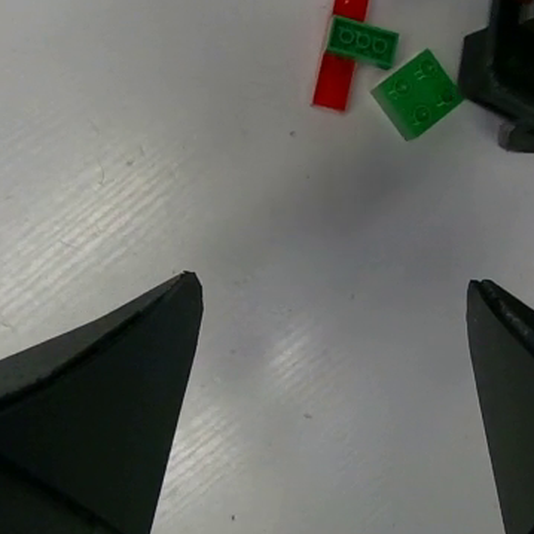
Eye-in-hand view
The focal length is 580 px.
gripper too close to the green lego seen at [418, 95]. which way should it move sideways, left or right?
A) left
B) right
A

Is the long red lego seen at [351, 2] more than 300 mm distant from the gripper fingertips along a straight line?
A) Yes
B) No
B

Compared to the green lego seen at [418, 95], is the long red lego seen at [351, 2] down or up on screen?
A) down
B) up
B

